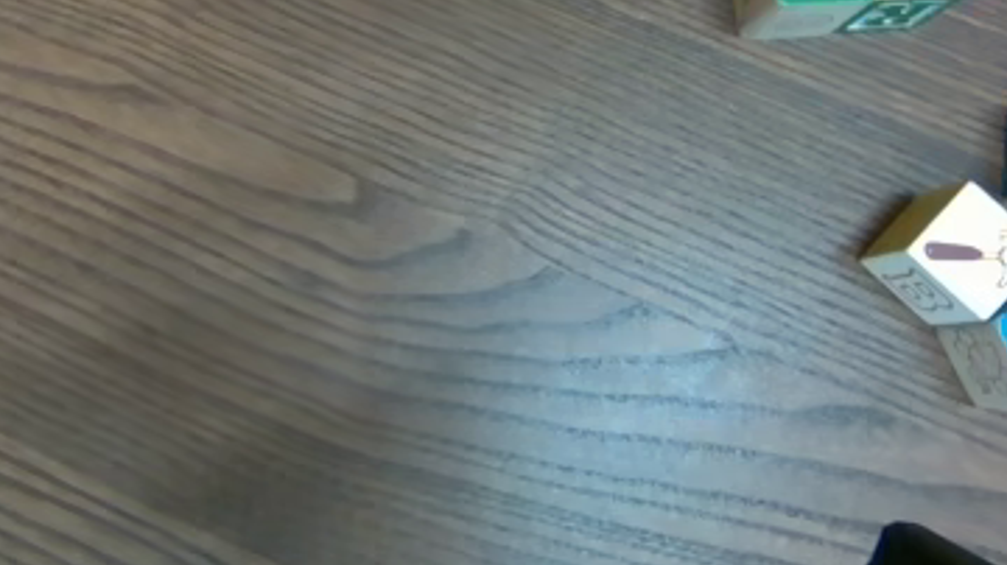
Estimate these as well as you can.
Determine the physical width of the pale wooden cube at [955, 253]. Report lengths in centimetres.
3.8cm
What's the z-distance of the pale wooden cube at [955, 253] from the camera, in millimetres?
265mm
